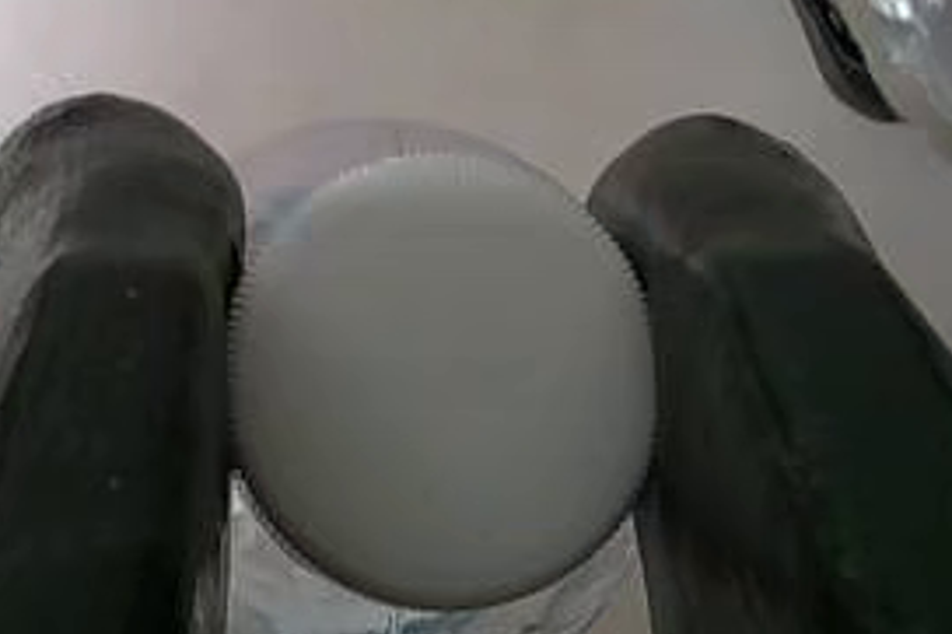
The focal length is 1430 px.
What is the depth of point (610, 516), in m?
0.081
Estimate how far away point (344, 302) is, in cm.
8.3
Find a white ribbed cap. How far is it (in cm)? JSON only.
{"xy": [439, 320], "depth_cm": 8.3}
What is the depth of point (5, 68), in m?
0.690
